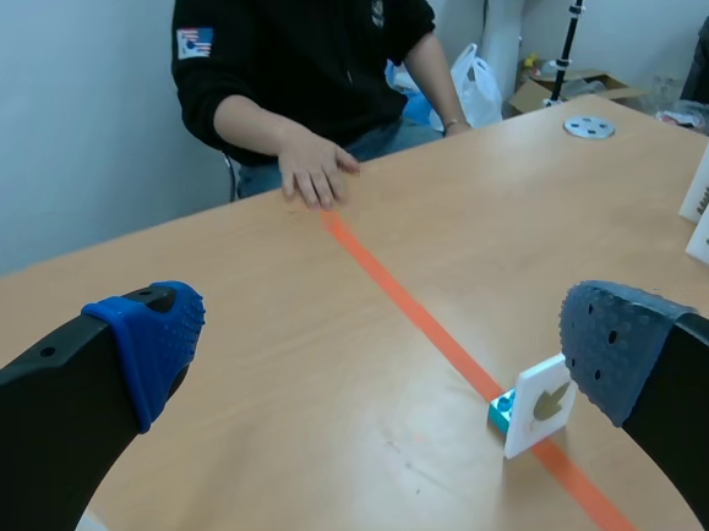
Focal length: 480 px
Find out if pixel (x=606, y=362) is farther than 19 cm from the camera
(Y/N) N
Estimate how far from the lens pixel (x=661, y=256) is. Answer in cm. ~52.6 cm
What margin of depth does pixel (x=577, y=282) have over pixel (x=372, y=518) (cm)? ~17.6 cm
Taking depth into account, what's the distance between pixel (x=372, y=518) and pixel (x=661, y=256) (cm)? ~42.1 cm
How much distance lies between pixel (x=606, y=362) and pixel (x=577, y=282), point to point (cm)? ~44.0 cm
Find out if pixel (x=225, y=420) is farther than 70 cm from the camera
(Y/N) N
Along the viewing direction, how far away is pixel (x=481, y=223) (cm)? ~58.4 cm
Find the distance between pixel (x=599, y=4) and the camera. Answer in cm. ~218.5 cm
